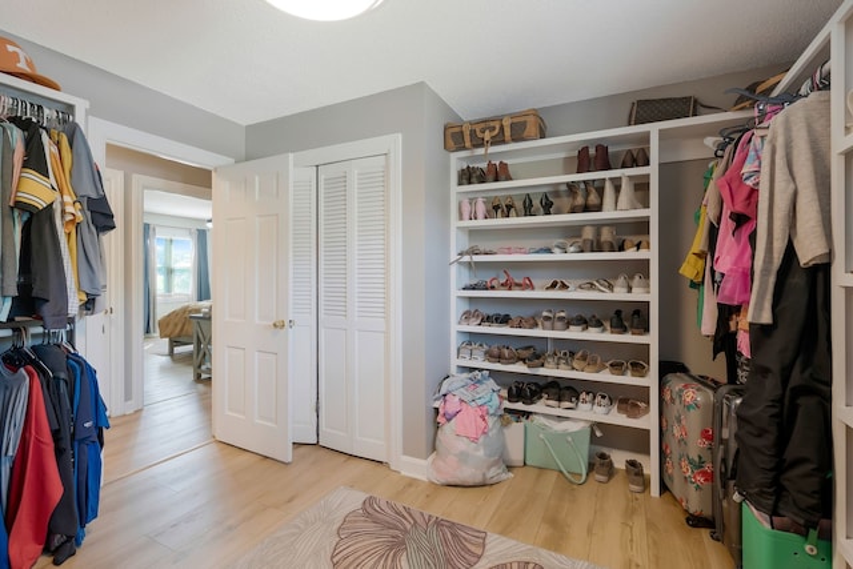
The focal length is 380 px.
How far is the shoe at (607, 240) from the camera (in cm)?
232.0
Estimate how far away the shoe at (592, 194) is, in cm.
233.8
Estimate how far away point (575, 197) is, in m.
2.391
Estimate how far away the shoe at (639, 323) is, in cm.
221.3
